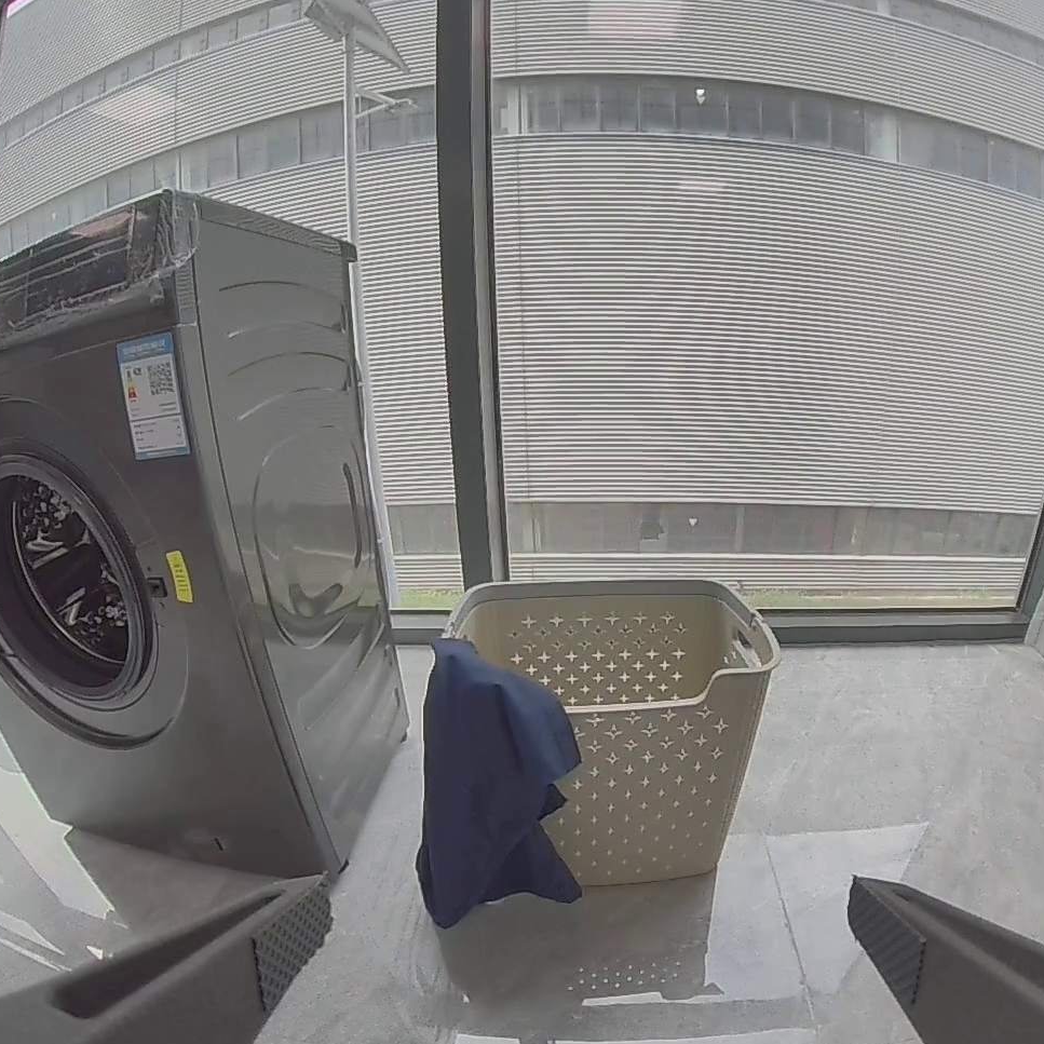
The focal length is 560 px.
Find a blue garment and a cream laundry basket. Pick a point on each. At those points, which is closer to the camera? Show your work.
Blue garment: pixel (498, 737), depth ~ 54.1 cm
Cream laundry basket: pixel (655, 668), depth ~ 84.1 cm
Comparison: 54.1 < 84.1
Closer: blue garment
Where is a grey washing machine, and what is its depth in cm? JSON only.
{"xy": [131, 415], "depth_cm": 41.9}
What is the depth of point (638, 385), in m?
1.167
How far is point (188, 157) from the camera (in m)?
0.882
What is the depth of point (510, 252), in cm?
104.8
